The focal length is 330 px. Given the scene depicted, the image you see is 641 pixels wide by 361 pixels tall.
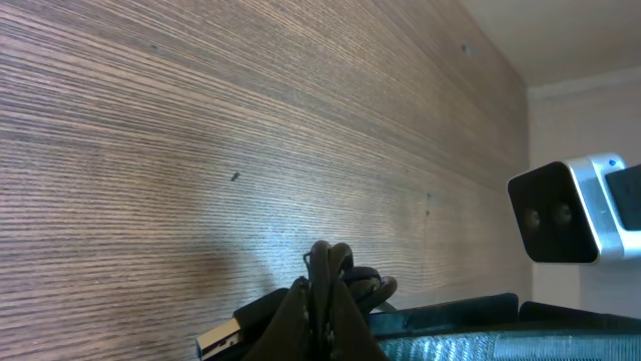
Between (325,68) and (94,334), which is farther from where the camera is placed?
(325,68)

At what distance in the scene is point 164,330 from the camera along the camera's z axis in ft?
0.537

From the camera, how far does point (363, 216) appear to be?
28.2 cm

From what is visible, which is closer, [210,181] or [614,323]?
[614,323]

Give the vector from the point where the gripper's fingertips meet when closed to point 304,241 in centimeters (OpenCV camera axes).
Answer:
(-1.1, 0.9, 13.9)

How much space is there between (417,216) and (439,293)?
0.339ft

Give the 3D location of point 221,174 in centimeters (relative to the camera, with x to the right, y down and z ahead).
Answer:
(-5.8, -0.4, 19.0)

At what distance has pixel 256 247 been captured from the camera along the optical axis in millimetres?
205

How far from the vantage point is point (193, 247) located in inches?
6.94

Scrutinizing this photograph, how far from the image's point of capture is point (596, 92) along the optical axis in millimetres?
628

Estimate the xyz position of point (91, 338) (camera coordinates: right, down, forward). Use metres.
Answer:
(-0.102, 0.070, 0.142)

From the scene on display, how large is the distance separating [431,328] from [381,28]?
275 millimetres

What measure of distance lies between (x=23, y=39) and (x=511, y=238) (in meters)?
0.660

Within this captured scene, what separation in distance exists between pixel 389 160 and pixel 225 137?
0.172 m

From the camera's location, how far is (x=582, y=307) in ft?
2.007

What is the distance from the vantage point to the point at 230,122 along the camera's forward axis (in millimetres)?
196

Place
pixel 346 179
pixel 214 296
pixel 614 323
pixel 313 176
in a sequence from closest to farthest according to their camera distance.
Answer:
pixel 614 323
pixel 214 296
pixel 313 176
pixel 346 179

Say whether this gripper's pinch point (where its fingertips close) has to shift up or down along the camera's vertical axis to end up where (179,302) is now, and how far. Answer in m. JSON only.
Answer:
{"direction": "down", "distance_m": 0.030}

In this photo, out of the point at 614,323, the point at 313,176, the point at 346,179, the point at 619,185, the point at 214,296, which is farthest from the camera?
the point at 346,179

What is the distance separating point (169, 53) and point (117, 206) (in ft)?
0.273

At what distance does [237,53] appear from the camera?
20.1 cm

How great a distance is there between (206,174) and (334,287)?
0.123 metres

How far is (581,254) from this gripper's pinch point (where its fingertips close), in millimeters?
105

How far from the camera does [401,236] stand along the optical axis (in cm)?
32.4

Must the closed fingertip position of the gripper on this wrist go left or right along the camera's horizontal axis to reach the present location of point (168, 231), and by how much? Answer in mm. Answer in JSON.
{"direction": "left", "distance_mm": 78}

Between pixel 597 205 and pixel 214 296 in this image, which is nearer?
pixel 597 205

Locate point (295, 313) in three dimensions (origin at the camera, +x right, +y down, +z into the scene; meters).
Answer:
(-0.006, 0.029, 0.071)
